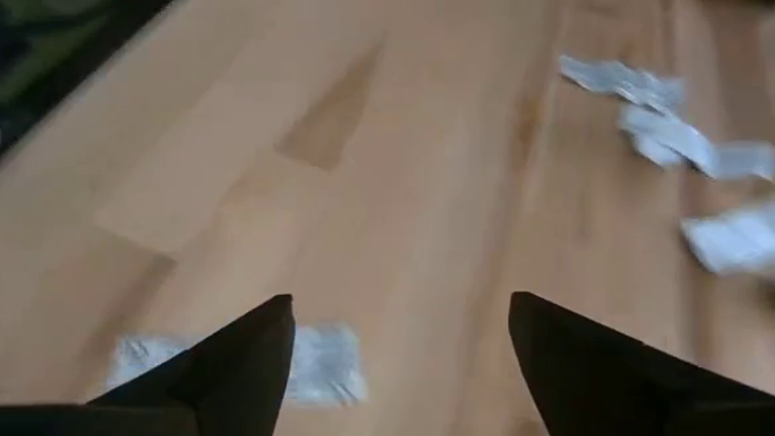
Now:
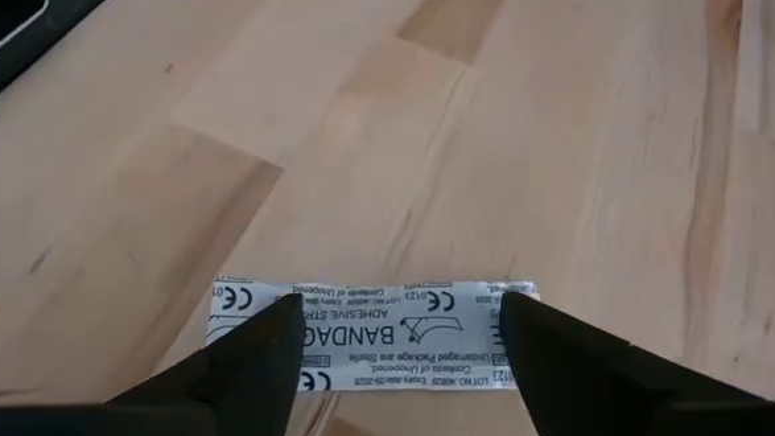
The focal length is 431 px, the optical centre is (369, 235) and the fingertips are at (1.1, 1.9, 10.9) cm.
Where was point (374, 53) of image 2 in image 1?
[255, 164]
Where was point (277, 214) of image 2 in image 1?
[170, 296]
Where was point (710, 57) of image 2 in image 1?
[509, 165]
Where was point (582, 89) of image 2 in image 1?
[412, 193]
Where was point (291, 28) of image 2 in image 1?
[192, 150]
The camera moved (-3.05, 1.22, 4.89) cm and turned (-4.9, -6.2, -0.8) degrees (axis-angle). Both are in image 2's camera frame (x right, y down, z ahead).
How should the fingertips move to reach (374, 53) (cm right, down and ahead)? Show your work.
Same point in image 1: (255, 164)
Lens distortion: small
Without the rotation = (255, 164) rotated by (4.9, 6.2, 0.8) degrees = (303, 126)
Disparity in y = 126 - 53 = 73 px
Pixels from centre = 126 - 235 = -109 px
Depth = (focal length · move down - pixels from centre · move ahead) / disparity = (431 · 1.22 - (-109) · 4.89) / 73 = (525.82 - (-533.01)) / 73 = 1058.83 / 73 = 14.5 cm
Right of the camera = (x - centre x) · depth / focal length = (374 - 369) · 14.5 / 431 = 0.2 cm
Down from the camera = (y - centre y) · depth / focal length = (53 - 235) · 14.5 / 431 = -6.1 cm
From the fingertips = (right, down, depth) - fingertips = (0.2, -6.1, 14.5) - (1.1, 1.9, 10.9) = (-0.9, -8.0, 3.6) cm
Would closing now pinch that exact spot? no
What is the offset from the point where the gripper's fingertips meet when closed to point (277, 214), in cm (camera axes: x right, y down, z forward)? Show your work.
Same point in image 1: (170, 296)
Lens distortion: small
Without the rotation = (170, 296) rotated by (4.9, 6.2, 0.8) degrees = (225, 255)
Disparity in x = 225 - 277 = -52 px
Pixels from centre = 225 - 369 = -144 px
Depth = (focal length · move right - pixels from centre · move ahead) / disparity = (431 · (-3.05) - (-144) · 4.89) / (-52) = (-1314.55 - (-704.16)) / (-52) = -610.39 / (-52) = 11.7 cm
Right of the camera = (x - centre x) · depth / focal length = (277 - 369) · 11.7 / 431 = -2.5 cm
Down from the camera = (y - centre y) · depth / focal length = (214 - 235) · 11.7 / 431 = -0.6 cm
From the fingertips = (right, down, depth) - fingertips = (-2.5, -0.6, 11.7) - (1.1, 1.9, 10.9) = (-3.6, -2.5, 0.8) cm
Would closing now pinch that exact spot? no
